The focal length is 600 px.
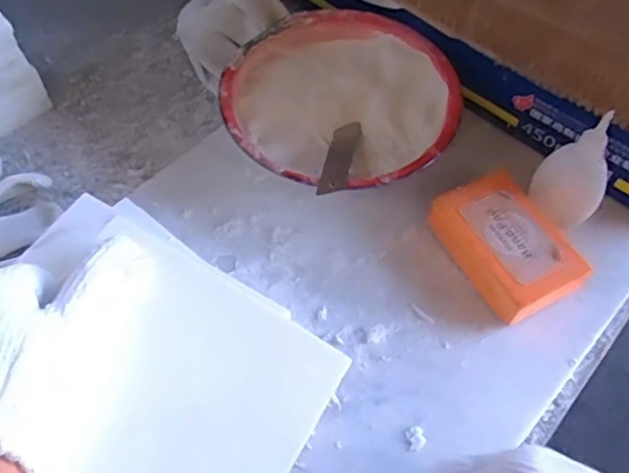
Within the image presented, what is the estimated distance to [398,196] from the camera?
441 millimetres

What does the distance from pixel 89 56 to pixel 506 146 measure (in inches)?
14.29

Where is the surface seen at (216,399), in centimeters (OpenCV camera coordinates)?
(-4.8, 8.1, 29.5)

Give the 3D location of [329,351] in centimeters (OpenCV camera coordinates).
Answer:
(0.8, 6.2, 31.9)

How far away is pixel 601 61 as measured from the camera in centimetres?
36.3

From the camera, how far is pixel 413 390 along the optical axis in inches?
14.37

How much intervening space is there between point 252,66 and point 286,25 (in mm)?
47

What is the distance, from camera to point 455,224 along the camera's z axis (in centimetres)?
39.8

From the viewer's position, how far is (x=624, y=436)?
1.12 metres

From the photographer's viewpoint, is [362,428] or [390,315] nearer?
[362,428]

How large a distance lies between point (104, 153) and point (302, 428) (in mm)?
281

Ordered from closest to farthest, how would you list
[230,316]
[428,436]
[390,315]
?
[230,316] → [428,436] → [390,315]

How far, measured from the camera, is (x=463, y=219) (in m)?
0.40

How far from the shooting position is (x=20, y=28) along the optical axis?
544 mm

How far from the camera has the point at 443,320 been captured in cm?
39.0

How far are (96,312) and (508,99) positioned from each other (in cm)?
32.4

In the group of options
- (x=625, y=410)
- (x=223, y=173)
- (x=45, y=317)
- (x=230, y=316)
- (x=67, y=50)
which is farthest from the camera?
(x=625, y=410)

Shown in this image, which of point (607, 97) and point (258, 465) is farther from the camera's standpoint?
point (607, 97)

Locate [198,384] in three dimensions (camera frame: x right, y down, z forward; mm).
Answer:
(-57, 73, 294)

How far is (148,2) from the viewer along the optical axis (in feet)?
1.85

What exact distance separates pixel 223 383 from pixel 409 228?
0.19 m

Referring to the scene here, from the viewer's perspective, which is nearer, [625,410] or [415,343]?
[415,343]

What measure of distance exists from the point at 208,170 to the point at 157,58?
0.478ft
